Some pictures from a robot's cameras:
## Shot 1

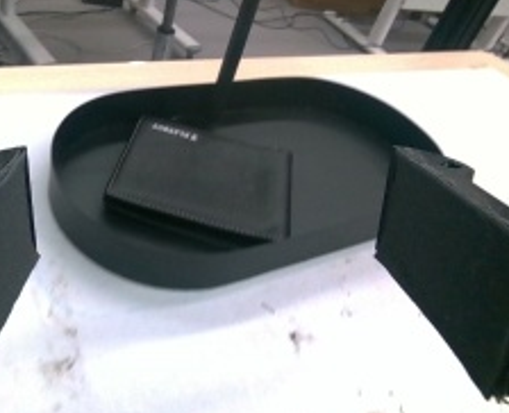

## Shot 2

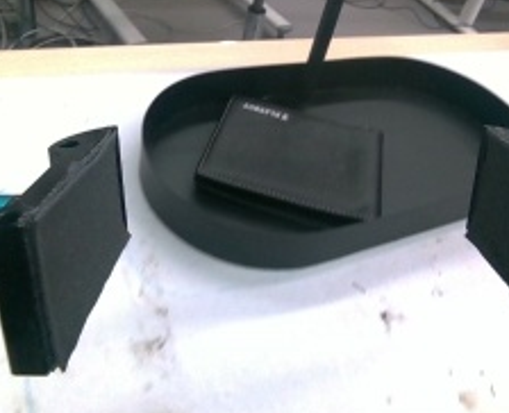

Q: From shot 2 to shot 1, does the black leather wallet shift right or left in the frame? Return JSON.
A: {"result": "left"}
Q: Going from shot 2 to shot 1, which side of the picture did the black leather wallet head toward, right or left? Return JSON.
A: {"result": "left"}
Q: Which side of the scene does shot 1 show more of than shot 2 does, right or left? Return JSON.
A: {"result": "right"}
